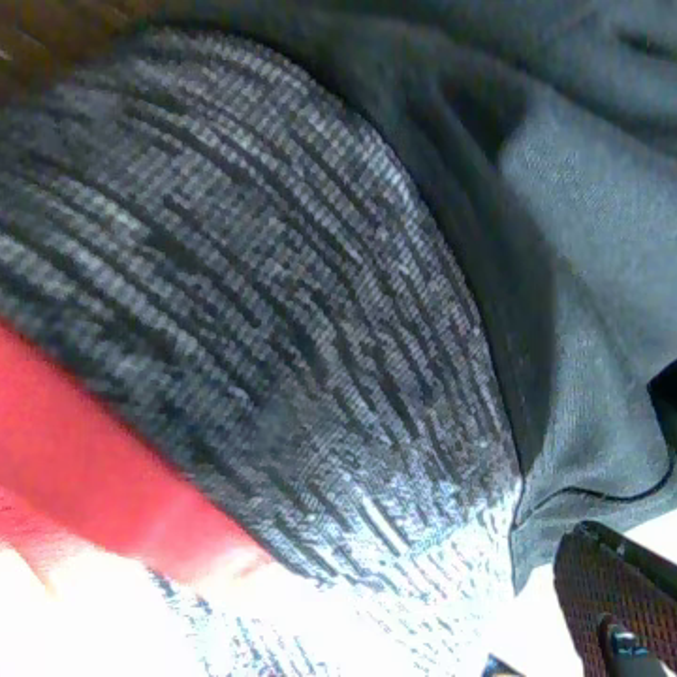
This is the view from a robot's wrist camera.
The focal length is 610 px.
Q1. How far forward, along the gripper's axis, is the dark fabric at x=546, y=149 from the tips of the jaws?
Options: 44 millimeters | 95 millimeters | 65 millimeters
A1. 44 millimeters

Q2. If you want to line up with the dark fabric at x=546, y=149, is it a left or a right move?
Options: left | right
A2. right

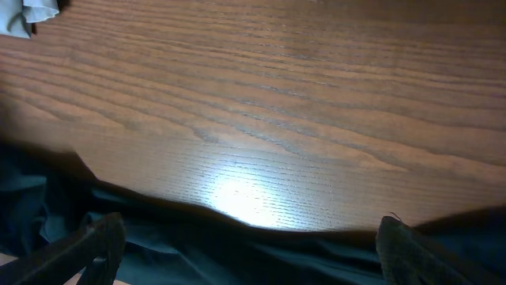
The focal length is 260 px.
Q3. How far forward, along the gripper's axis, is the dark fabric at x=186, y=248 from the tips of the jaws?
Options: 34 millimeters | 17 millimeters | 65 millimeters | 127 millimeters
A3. 127 millimeters

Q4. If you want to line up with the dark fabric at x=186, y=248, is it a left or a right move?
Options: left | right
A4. left

